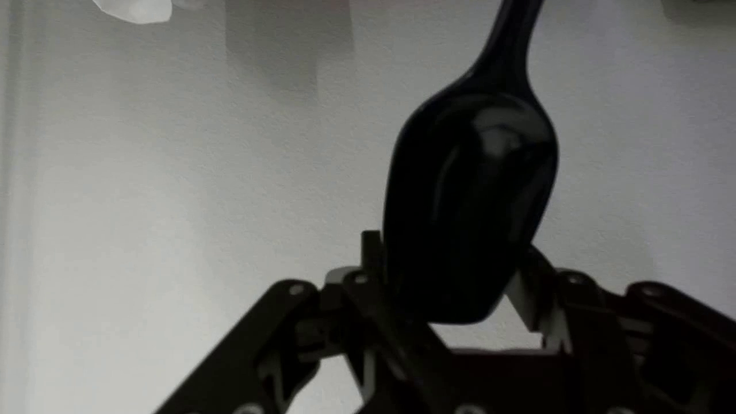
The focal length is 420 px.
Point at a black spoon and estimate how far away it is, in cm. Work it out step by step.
Position in the image: (474, 163)
Edges: (396, 143), (555, 173)
Apparent size = √((555 - 396)² + (173 - 143)²) = 162 px
Actual size ≈ 4.9 cm
Depth = focal length · actual size / apparent size = 420 · 4.9 / 162 = 12.7 cm
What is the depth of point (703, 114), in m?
0.603
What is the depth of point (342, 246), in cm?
53.9
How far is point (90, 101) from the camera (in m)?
0.574
